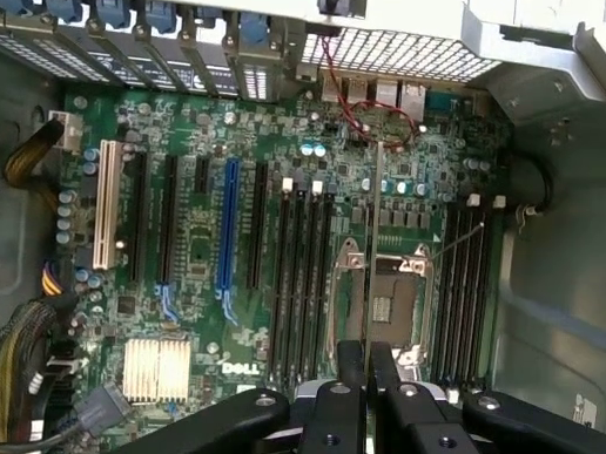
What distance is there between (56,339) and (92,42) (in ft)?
0.69

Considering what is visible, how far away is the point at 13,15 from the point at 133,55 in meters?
0.06

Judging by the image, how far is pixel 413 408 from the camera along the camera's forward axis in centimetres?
10.1

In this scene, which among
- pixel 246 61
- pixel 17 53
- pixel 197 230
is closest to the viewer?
pixel 246 61

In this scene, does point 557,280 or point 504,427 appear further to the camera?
point 557,280

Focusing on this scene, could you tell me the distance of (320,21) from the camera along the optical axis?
184mm

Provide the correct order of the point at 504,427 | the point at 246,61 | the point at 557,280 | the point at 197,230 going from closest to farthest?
the point at 504,427, the point at 246,61, the point at 557,280, the point at 197,230

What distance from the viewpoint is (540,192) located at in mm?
308

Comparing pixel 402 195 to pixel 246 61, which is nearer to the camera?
pixel 246 61

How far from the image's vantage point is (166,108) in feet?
1.08

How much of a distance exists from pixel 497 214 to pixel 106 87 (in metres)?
0.30

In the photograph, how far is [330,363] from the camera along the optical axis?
34.8 centimetres

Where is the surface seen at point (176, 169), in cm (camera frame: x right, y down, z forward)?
(-8.7, -4.0, 32.5)

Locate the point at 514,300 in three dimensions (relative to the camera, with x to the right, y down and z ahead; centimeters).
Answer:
(16.0, 5.6, 34.0)

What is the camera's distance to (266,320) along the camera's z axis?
1.129ft

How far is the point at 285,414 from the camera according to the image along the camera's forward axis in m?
0.10

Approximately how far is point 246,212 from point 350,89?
11.5cm

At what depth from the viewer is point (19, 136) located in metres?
0.29

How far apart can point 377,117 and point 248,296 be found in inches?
6.31

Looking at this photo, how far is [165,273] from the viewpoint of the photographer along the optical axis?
33.2 centimetres

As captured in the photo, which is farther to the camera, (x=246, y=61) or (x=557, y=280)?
(x=557, y=280)

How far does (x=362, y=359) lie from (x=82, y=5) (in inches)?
7.62

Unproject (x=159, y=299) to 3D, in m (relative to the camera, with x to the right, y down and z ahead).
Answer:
(-0.103, 0.052, 0.337)
